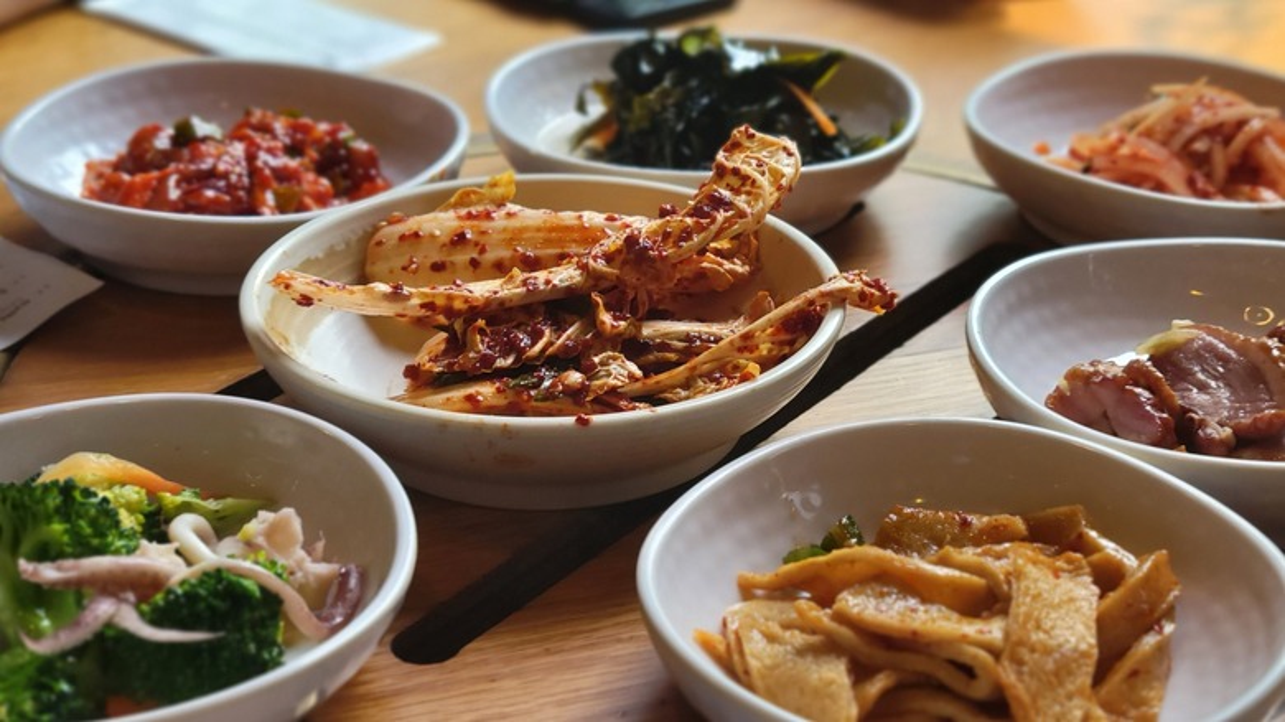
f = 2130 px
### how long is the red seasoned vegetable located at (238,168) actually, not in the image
3.1 in.

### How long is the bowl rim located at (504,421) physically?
5.0 in.

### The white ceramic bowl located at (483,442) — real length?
4.5 in.

